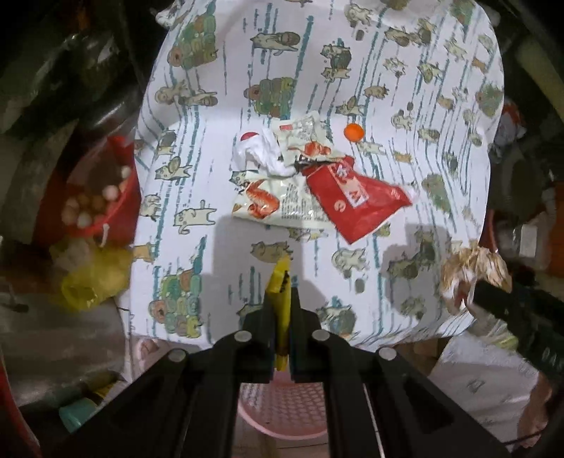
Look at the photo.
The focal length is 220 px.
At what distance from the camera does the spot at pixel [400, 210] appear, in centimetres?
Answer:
About 27.5cm.
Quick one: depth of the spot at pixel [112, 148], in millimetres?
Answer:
About 346mm.
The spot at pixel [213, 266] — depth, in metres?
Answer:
About 0.227m.
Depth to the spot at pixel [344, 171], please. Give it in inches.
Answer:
About 8.9in.
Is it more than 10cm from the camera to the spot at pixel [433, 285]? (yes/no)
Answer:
Yes.
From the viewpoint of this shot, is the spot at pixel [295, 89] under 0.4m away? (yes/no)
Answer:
Yes.
